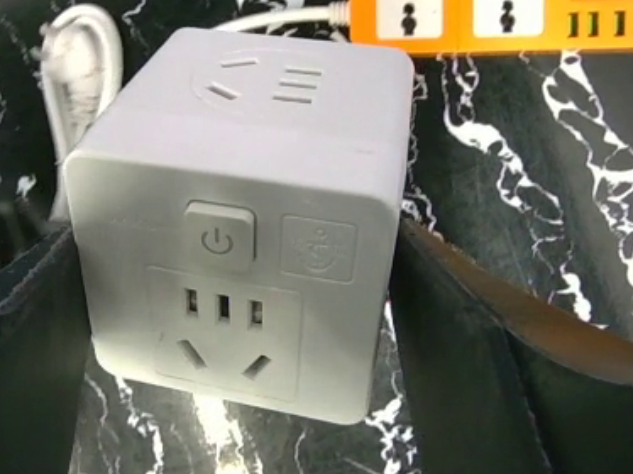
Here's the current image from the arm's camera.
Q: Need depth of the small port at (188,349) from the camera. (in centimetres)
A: about 13.0 centimetres
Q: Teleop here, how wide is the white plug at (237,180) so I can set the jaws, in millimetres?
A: about 56 millimetres
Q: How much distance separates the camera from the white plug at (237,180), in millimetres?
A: about 107 millimetres
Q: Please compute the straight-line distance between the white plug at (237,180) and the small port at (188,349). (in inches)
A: about 1.7 inches
